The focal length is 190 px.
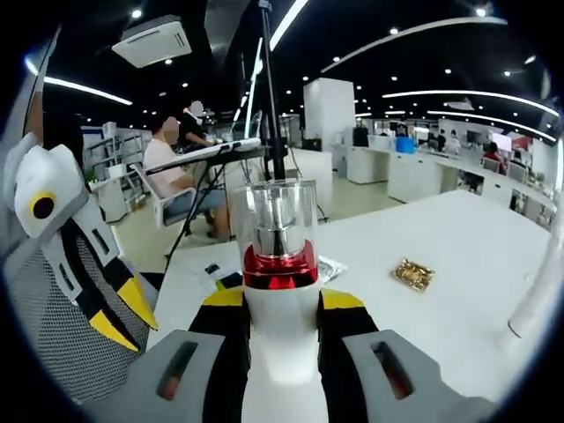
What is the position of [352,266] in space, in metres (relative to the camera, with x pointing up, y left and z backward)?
(-0.091, -0.107, -0.265)

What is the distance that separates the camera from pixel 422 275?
212 mm

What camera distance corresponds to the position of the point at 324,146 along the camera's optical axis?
13.390 ft

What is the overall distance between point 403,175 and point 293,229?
9.344 feet

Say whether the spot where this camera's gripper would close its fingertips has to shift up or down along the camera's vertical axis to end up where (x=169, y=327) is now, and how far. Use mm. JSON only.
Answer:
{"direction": "down", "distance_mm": 91}

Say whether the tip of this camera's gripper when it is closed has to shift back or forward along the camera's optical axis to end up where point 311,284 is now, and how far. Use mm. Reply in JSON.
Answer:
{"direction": "back", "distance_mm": 42}

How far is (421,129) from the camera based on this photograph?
13.080 feet

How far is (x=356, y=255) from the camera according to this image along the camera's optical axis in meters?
0.290

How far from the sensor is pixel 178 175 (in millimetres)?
1245

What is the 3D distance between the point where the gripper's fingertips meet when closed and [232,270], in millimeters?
176

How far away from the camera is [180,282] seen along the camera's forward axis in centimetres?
24.2

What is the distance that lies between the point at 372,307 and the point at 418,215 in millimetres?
351

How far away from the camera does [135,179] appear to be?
10.617 ft

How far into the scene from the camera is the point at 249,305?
0.284ft

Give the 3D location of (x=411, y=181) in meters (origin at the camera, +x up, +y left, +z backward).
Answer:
(0.375, -1.799, -2.153)

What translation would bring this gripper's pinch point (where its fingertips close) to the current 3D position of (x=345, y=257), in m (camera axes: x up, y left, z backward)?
(-0.026, -0.089, -0.159)

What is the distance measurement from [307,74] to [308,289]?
4.984 m

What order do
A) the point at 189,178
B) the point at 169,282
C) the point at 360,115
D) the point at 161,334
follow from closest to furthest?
the point at 161,334
the point at 169,282
the point at 189,178
the point at 360,115

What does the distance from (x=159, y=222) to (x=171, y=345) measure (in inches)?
56.23

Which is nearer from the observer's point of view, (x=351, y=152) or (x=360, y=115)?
(x=351, y=152)

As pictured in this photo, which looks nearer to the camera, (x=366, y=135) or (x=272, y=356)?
(x=272, y=356)

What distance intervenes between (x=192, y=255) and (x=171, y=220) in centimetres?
115.5

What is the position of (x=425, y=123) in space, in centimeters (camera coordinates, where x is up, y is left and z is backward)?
(247.4, -416.3, -389.3)

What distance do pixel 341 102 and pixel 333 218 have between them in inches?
125.60

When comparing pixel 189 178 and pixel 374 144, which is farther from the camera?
pixel 374 144

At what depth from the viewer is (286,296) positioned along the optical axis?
82 mm

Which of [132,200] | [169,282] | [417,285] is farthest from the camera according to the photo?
[132,200]
